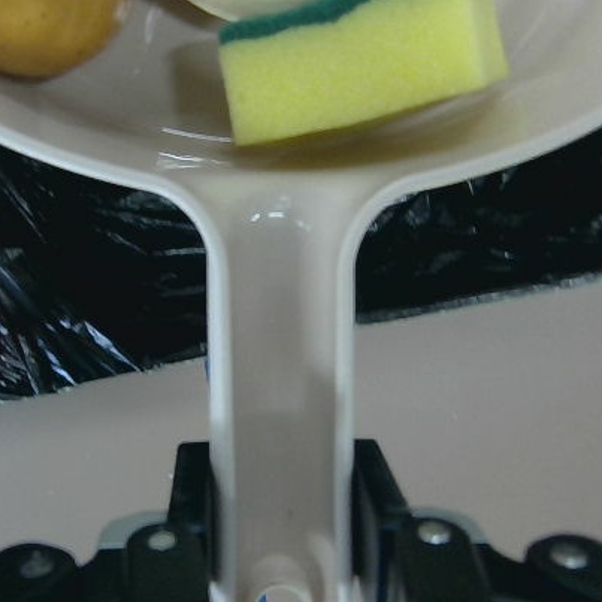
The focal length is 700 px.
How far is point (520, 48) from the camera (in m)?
0.18
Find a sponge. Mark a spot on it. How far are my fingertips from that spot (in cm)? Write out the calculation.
Where the fingertips would meet: at (280, 483), depth ≈ 15.9 cm
Sponge: at (405, 39), depth ≈ 14.7 cm
Forward = object depth − fingertip depth = 14.7 − 15.9 = -1.2 cm
Right of the fingertips ≈ 2.5 cm
Down from the fingertips ≈ -9.6 cm
Distance = √(forward² + right² + down²) = √((-1.2)² + 2.5² + (-9.6)²) = 10.0 cm
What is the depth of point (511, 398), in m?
0.41
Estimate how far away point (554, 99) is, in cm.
15.5
